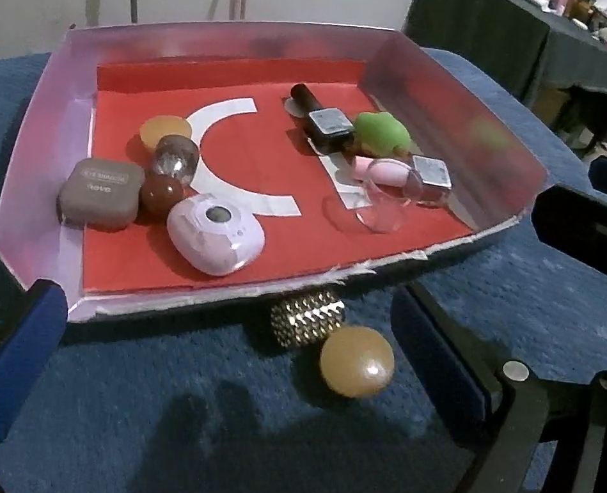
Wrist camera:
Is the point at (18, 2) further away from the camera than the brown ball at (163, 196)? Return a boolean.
True

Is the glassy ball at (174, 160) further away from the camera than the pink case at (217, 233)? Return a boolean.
True

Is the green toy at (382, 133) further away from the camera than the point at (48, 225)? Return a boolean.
True

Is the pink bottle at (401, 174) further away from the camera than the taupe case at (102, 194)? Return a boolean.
True

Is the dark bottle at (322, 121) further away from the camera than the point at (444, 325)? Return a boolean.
True

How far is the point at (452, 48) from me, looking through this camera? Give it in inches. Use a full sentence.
From the lens, the point at (452, 48) is about 50.9 in away.

